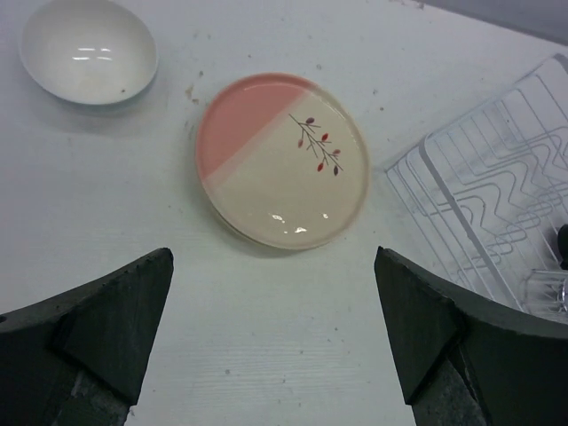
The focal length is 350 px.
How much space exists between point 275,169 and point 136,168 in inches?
6.00

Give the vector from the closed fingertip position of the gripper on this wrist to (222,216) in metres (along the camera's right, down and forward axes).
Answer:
(-0.060, -0.024, 0.204)

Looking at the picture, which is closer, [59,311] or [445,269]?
[59,311]

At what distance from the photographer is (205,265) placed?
381 mm

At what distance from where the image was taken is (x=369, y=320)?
0.430 meters

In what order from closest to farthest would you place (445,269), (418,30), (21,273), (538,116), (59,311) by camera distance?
(59,311)
(21,273)
(445,269)
(418,30)
(538,116)

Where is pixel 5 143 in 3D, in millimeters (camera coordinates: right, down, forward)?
(-284, -73, 343)

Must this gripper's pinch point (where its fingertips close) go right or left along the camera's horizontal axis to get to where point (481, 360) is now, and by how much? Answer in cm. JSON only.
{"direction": "right", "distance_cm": 4.6}

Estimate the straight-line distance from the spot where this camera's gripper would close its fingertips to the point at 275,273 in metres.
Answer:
0.259

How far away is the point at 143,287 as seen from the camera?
121mm

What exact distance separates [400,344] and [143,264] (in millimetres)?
94

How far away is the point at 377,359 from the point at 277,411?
0.136 meters

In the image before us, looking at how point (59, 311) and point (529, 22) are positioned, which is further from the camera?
point (529, 22)

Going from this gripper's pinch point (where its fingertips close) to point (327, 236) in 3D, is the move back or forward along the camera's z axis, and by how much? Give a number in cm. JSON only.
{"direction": "forward", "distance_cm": 24.2}

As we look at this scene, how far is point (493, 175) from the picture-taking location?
1.778ft

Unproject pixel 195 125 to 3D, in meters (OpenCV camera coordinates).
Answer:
(-0.110, -0.106, 0.406)

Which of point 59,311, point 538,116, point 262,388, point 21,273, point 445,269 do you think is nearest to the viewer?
point 59,311

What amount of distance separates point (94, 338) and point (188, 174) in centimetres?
31.9

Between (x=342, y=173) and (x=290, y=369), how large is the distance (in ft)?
0.766

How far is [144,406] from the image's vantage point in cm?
33.9

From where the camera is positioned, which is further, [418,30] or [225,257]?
[418,30]

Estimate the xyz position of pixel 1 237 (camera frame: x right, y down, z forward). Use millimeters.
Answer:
(-276, 21, 327)

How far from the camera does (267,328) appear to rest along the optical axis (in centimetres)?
38.9

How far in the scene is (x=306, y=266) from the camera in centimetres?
41.7

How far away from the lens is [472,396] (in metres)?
0.072

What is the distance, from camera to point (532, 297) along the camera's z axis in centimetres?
52.0
